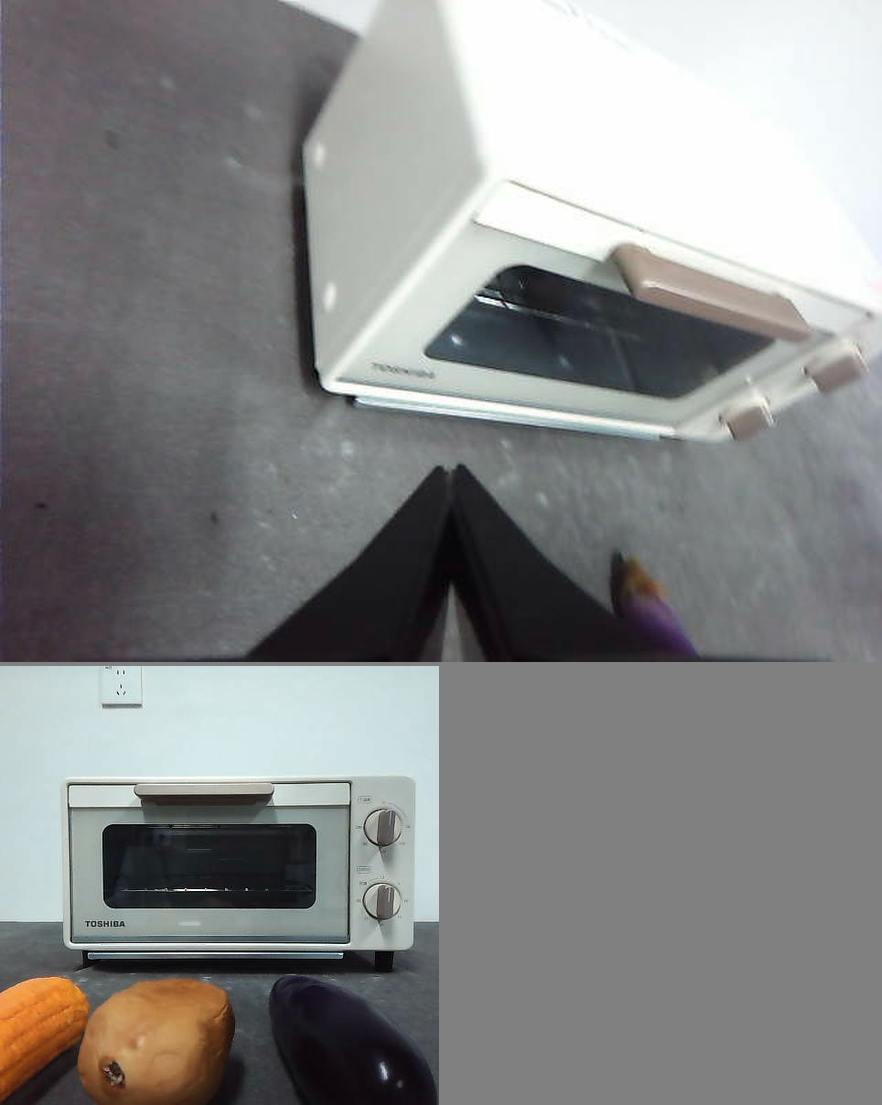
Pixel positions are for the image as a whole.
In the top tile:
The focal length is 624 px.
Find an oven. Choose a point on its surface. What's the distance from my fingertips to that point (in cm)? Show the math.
Where the fingertips would meet: pixel (456, 482), depth ~ 12.3 cm
Oven: pixel (551, 208), depth ~ 25.6 cm
Ahead = object depth - fingertip depth = 25.6 - 12.3 = 13.3 cm
Right of the fingertips ~ 4.0 cm
Down from the fingertips ~ -8.1 cm
Distance = sqrt(ahead**2 + right**2 + down**2) = sqrt(13.3**2 + 4.0**2 + (-8.1)**2) = 16.1 cm
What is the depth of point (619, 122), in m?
0.318
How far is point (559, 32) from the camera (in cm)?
35.0
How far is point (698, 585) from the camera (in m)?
0.467
